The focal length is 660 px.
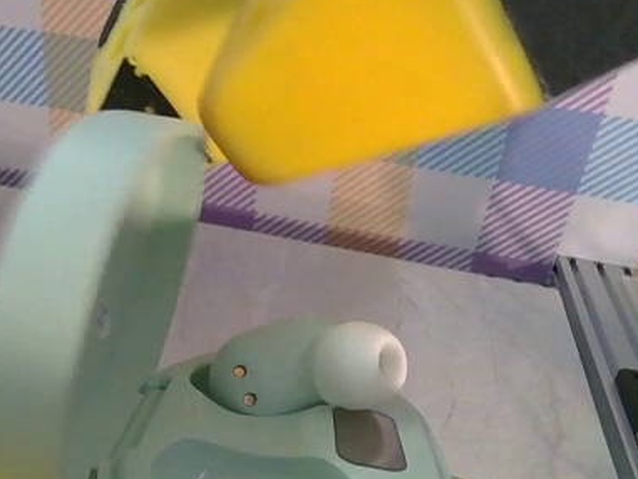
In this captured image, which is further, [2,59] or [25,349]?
[2,59]

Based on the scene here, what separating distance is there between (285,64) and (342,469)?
4.9 centimetres

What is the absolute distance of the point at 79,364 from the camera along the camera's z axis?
0.058 metres

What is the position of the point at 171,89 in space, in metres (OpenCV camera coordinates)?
(-0.029, -0.029, 0.128)

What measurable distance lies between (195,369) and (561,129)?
68.2 centimetres

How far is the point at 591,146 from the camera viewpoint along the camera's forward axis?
28.04 inches

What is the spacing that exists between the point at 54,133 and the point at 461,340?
540mm

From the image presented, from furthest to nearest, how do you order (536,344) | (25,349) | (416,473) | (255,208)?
(255,208)
(536,344)
(416,473)
(25,349)

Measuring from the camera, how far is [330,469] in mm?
79

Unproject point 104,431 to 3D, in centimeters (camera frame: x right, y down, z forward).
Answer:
(-2.4, 2.2, 7.2)

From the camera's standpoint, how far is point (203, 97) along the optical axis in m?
0.085

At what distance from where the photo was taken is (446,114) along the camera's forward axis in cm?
8.1

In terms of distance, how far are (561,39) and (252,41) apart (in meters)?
0.037

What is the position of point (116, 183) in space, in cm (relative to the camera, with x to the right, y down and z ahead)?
(-1.9, -0.5, 6.1)

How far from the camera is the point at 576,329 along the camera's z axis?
64.0 centimetres

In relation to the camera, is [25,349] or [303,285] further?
[303,285]

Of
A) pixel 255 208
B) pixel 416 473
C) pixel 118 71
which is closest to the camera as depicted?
pixel 416 473

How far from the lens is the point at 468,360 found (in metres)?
0.563

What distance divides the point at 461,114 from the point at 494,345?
1.768ft

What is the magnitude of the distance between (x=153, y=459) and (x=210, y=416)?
0.038 feet

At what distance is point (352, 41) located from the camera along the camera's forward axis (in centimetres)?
7.6

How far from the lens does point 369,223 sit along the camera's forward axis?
783 mm
